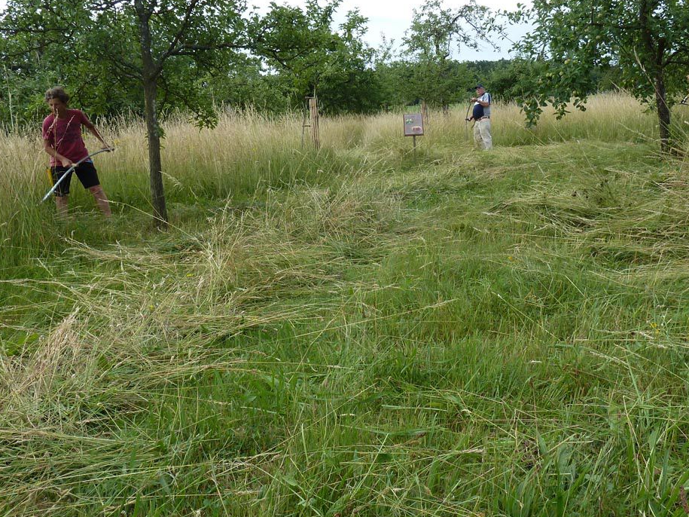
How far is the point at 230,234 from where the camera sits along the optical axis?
188 inches

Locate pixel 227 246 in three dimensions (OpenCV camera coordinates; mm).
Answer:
(-964, -108, 4338)

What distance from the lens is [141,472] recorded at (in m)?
1.91

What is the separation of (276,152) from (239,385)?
7180 millimetres

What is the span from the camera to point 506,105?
55.7 ft

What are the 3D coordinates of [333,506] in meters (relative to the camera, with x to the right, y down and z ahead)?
(-0.03, 0.79, 1.71)

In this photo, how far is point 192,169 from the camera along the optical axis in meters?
7.98

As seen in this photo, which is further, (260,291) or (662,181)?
(662,181)

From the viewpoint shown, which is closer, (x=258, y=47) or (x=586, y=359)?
(x=586, y=359)

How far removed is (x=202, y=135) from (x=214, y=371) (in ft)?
23.4

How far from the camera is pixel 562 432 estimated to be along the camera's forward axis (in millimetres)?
1939

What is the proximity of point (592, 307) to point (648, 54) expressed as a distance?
231 inches

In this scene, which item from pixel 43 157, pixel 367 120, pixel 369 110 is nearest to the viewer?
pixel 43 157

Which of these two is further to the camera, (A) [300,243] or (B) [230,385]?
(A) [300,243]

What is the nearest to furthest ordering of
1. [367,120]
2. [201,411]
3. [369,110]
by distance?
1. [201,411]
2. [367,120]
3. [369,110]

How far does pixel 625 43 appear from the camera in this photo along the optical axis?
6931 millimetres

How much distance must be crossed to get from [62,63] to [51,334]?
11.4 ft

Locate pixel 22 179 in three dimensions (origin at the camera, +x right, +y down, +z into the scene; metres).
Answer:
(-3.23, -0.80, 5.26)

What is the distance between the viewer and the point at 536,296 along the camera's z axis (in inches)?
127

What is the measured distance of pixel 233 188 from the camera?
25.8 ft

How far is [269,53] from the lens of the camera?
558cm

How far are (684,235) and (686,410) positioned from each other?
2492mm

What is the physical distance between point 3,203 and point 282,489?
4350mm
